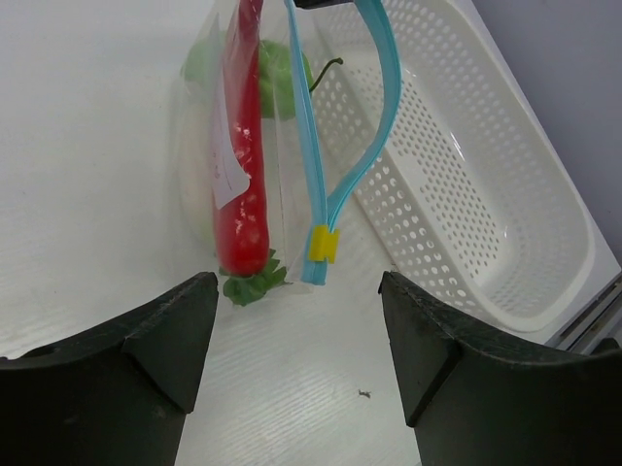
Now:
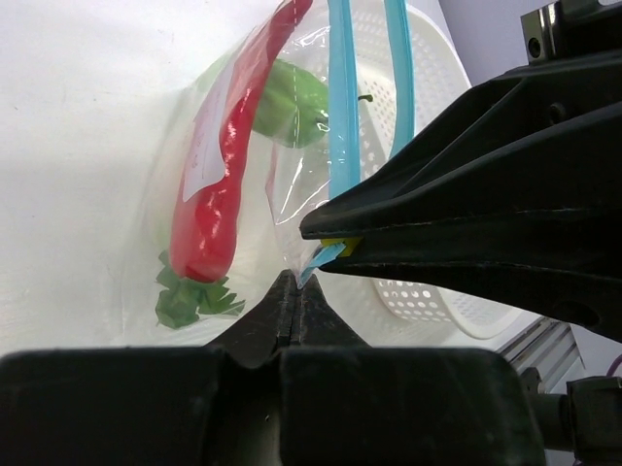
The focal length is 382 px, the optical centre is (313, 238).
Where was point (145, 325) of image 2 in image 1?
hidden
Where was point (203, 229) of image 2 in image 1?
moved
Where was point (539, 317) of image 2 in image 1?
[613, 279]
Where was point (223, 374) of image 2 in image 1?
on the gripper
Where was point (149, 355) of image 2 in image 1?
on the gripper
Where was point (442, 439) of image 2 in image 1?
on the gripper
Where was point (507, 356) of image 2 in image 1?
[577, 330]
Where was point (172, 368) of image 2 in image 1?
on the gripper
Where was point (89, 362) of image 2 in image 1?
on the gripper
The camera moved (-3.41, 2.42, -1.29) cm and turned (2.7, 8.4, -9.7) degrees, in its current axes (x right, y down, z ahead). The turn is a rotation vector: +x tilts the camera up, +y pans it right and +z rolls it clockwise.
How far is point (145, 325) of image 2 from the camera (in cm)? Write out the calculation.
Match in image 1: hidden, so can't triangulate
Depth by eye ≈ 23.7 cm
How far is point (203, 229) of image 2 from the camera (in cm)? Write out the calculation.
Match in image 1: it moved, so can't triangulate
Depth by eye ≈ 17.5 cm
